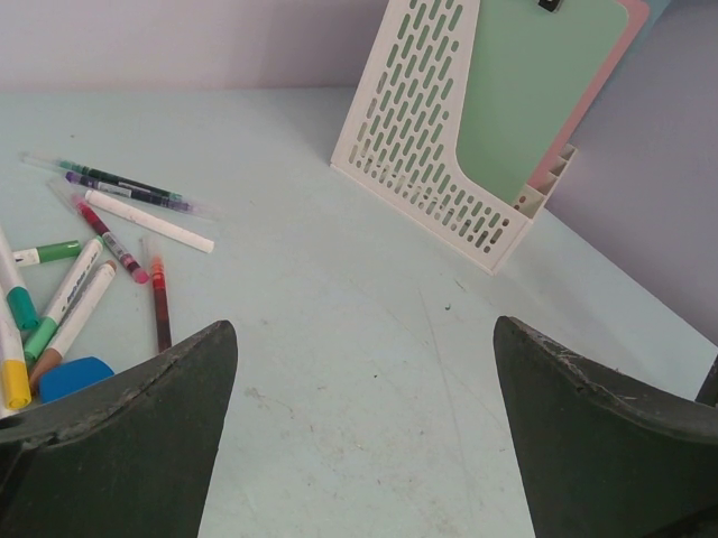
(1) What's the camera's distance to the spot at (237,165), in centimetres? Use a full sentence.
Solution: The spot at (237,165) appears at a camera distance of 56.8 centimetres.
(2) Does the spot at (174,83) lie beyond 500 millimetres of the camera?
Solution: Yes.
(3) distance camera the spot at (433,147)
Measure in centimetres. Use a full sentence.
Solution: The range from the camera to the spot at (433,147) is 55.8 centimetres.
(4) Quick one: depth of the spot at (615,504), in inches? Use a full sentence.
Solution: The estimated depth of the spot at (615,504) from the camera is 3.0 inches.
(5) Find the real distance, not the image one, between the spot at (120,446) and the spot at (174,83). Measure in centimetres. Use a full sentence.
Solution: The distance of the spot at (120,446) from the spot at (174,83) is about 65.7 centimetres.
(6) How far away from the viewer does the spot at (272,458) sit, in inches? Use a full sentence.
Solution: The range from the camera to the spot at (272,458) is 13.2 inches.
